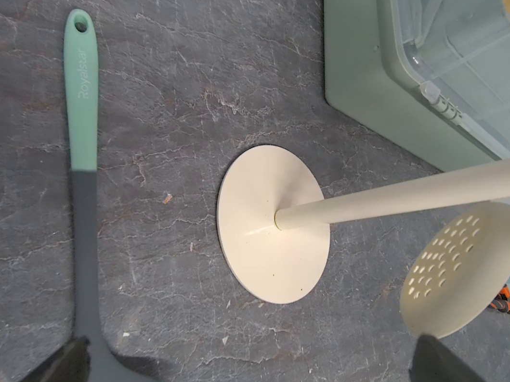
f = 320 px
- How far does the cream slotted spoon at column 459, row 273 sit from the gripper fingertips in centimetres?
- around 14.9 cm
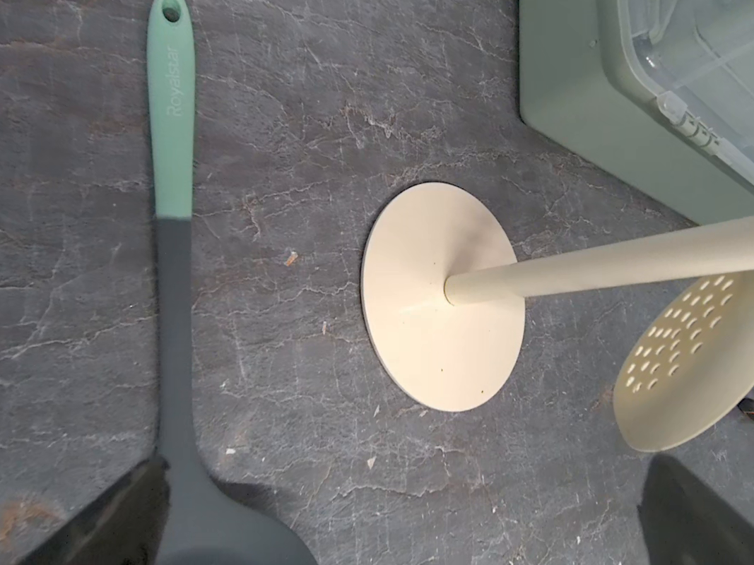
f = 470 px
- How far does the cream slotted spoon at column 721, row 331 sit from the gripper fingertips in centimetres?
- around 15.8 cm
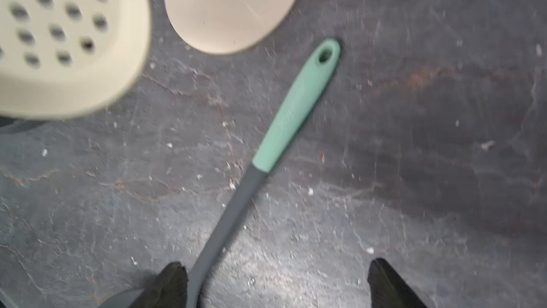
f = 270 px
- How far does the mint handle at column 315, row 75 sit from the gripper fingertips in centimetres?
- around 13.6 cm
